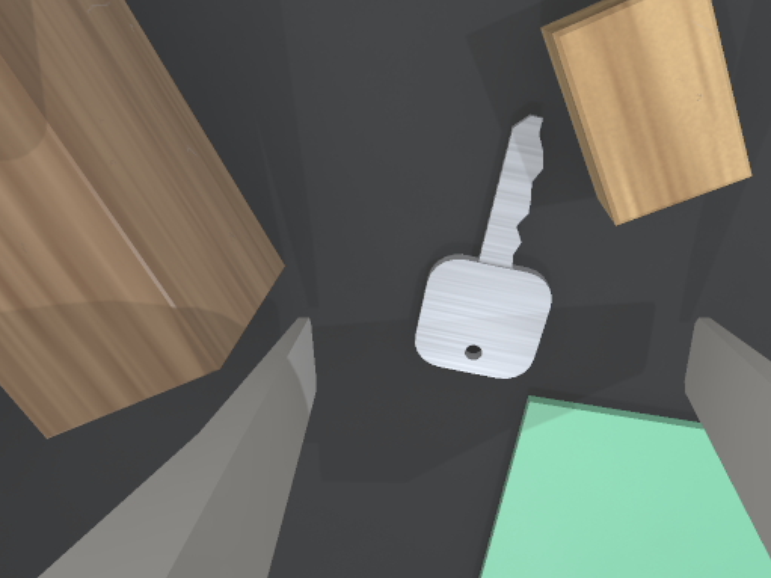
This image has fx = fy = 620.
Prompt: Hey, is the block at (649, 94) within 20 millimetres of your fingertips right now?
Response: No

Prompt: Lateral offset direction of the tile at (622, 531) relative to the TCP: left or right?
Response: right

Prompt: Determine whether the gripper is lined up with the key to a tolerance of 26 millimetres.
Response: Yes

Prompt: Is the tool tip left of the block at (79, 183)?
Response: No

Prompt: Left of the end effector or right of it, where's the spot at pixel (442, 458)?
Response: left

